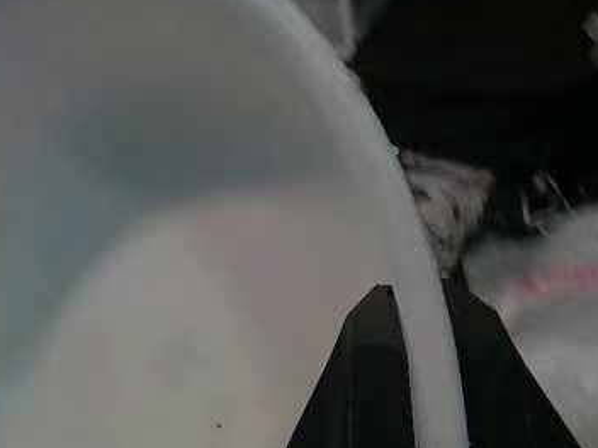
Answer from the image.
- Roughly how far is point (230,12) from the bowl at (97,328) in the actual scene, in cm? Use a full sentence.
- distance from point (230,12) to the bowl at (97,328) is roughly 7.8cm
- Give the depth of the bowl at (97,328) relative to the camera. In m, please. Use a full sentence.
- The camera sees the bowl at (97,328) at a depth of 0.140m.
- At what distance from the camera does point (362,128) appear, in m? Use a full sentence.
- Point (362,128) is at a depth of 0.073m.
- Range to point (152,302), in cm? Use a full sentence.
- The estimated depth of point (152,302) from the camera is 13.5cm.
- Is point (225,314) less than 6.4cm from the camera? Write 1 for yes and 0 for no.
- 0
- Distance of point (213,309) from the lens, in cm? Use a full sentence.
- From where the picture was taken, point (213,309) is about 12.6cm away.
